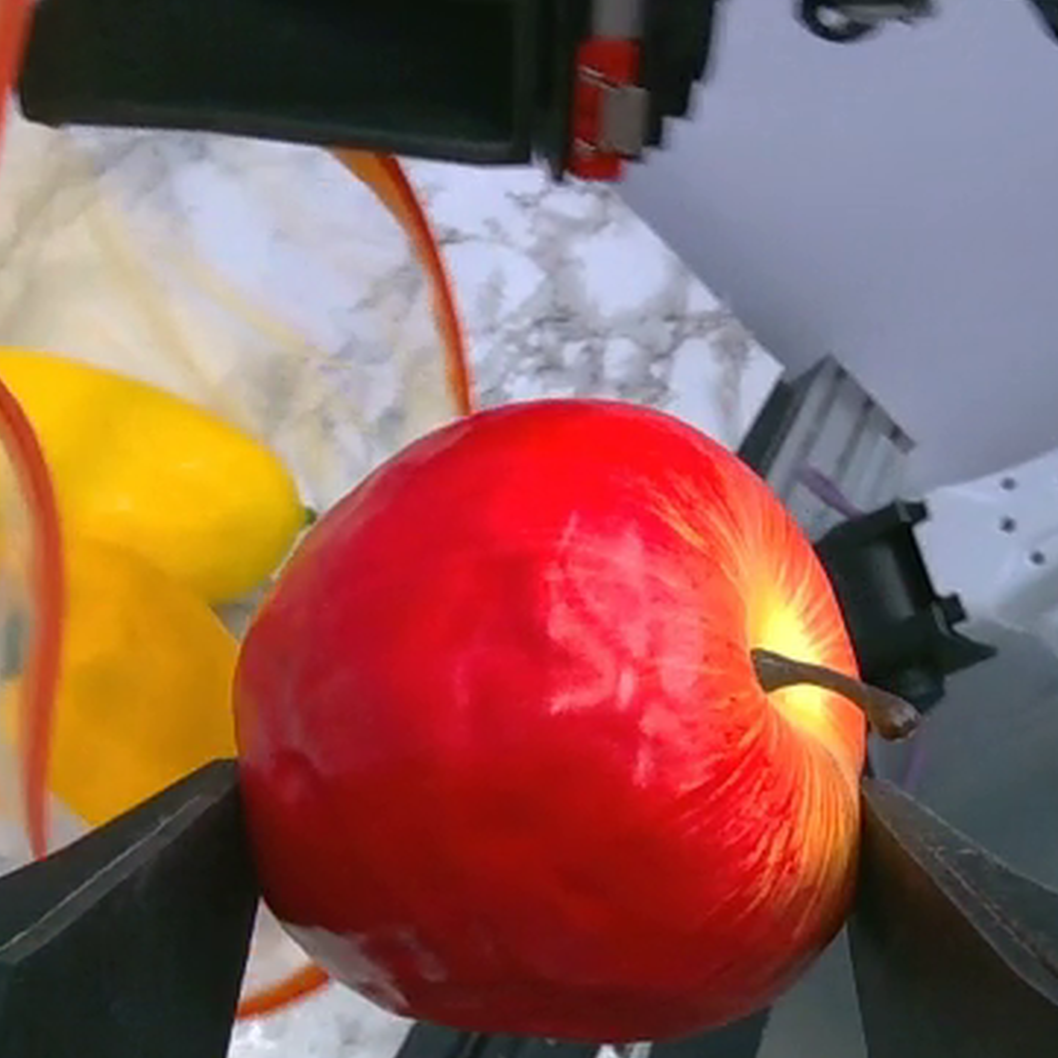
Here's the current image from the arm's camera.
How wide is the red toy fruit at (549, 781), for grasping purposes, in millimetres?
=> Around 69 mm.
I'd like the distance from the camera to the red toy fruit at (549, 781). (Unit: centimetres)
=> Around 10.6 cm.
